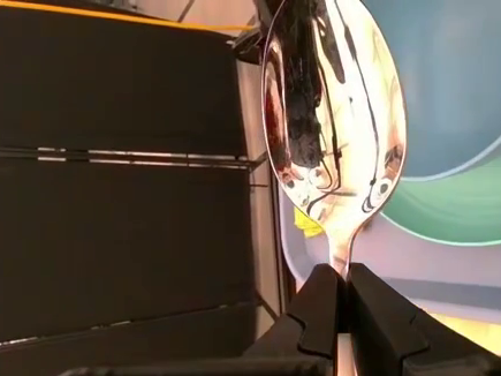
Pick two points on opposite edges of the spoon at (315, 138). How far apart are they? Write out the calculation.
True size: about 4.2 cm
Opposite edges: (267, 141), (405, 135)
Size in the image = sqrt((405 - 267)^2 + (141 - 135)^2) = 138 px
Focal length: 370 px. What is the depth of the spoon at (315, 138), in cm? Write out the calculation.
Depth = focal length * true size / size in the image = 370 * 4.2 / 138 = 11.3 cm
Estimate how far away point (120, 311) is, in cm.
188.5
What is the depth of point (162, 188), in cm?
202.0
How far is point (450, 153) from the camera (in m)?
0.26
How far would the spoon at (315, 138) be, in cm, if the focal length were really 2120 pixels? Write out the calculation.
Depth = focal length * true size / size in the image = 2120 * 4.2 / 138 = 64.5 cm
